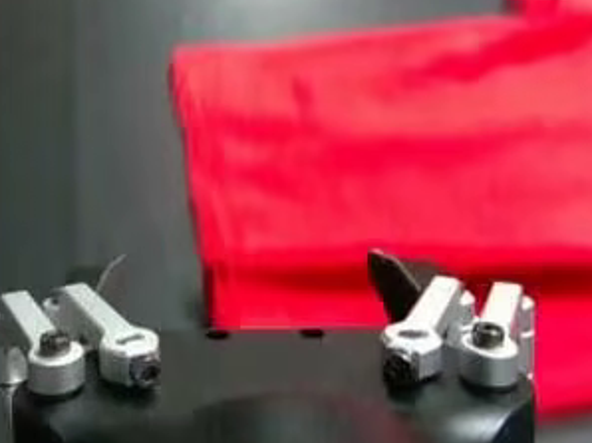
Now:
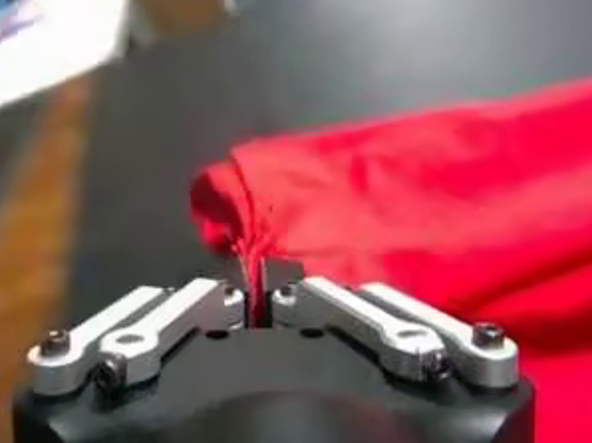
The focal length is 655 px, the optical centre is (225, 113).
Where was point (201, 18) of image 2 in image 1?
out of view
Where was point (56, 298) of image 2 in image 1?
out of view
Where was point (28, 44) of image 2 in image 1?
out of view
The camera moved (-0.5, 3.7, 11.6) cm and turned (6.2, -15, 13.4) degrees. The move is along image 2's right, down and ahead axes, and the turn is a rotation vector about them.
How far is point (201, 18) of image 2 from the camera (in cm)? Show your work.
In image 1: out of view, so can't triangulate
Estimated depth ≈ 109.5 cm
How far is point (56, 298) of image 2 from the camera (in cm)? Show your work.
In image 1: out of view, so can't triangulate
Estimated depth ≈ 32.5 cm
